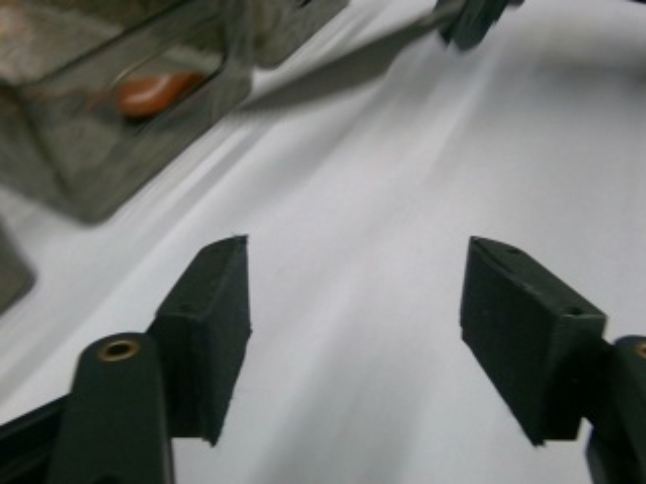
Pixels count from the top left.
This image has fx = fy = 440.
[request] What's the camera's distance to pixel (372, 220)?
[reply] 22.6 cm.
[request] Depth of pixel (285, 61) from the viewer?
[reply] 32.8 cm.
[request] What's the front-to-back distance from pixel (277, 366) to pixel (644, 251), relative to the camera?
[reply] 5.1 cm.
[request] Quick one: how much further out is pixel (604, 85) than pixel (453, 319)?
[reply] 14.0 cm.
